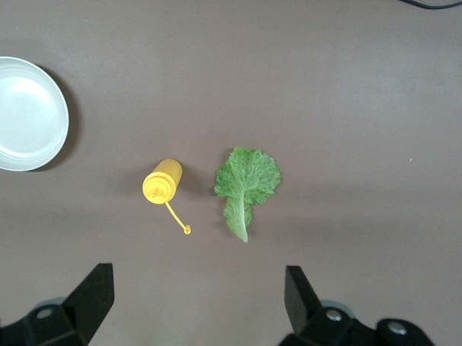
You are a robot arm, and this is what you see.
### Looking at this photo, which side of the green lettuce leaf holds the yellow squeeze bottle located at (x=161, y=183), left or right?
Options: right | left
left

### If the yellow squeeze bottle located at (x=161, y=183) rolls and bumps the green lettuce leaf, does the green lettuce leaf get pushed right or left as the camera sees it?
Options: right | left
right

